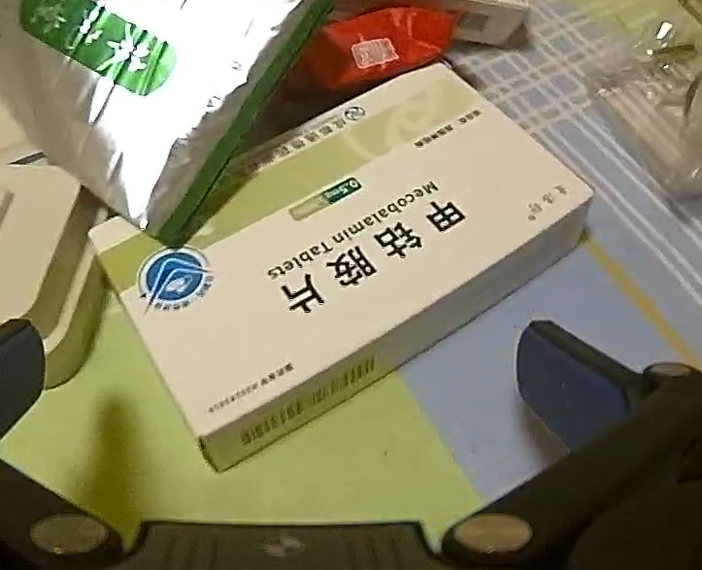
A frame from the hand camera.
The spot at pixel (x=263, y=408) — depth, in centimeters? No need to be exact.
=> About 16 centimeters
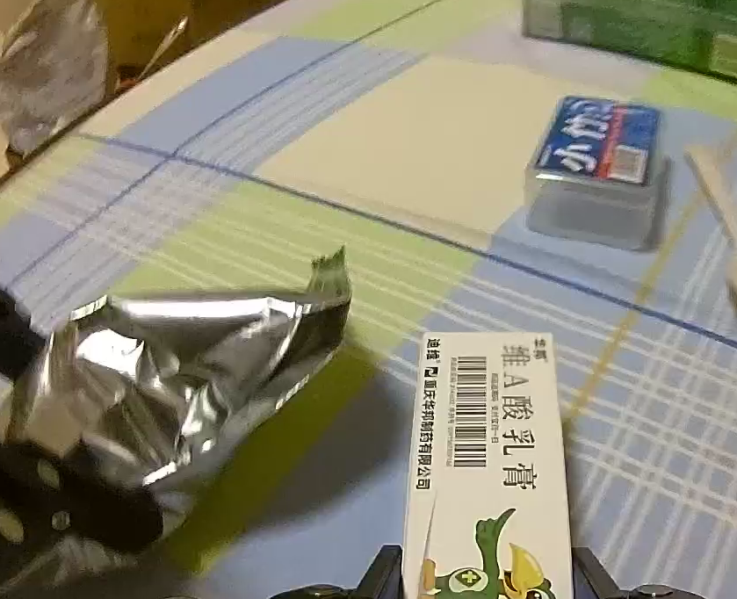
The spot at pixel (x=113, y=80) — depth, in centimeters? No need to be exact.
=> About 110 centimeters
